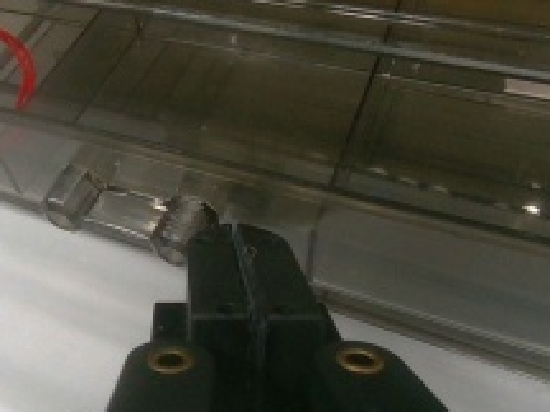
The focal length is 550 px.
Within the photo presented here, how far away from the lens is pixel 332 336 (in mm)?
83

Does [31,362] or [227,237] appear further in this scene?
[31,362]

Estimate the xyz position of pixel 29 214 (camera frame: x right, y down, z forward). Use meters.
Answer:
(-0.100, 0.003, 0.212)

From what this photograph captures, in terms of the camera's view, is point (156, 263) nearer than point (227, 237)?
No

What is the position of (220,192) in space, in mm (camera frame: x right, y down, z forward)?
(-10, -2, 99)

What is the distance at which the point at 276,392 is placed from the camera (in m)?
0.079

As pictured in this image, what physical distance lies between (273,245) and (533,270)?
0.039m

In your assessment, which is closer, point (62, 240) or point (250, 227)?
point (250, 227)

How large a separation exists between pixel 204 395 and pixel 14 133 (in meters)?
0.074

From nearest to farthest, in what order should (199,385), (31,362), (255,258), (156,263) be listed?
(199,385)
(255,258)
(31,362)
(156,263)

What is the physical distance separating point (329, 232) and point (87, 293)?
126mm

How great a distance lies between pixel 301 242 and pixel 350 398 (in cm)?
3.9

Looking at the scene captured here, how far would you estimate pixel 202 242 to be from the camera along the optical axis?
0.100 metres

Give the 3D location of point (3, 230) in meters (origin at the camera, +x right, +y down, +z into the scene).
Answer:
(-0.109, 0.009, 0.208)

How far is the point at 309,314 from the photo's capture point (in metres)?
0.079

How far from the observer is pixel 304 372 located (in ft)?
0.261

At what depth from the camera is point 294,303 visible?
0.081 metres

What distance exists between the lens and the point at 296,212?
0.096 meters

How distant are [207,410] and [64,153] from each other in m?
0.069

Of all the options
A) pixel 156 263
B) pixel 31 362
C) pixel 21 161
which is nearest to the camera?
pixel 21 161

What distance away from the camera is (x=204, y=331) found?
7.7 cm

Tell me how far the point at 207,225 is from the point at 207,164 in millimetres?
18

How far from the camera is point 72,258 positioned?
0.658ft
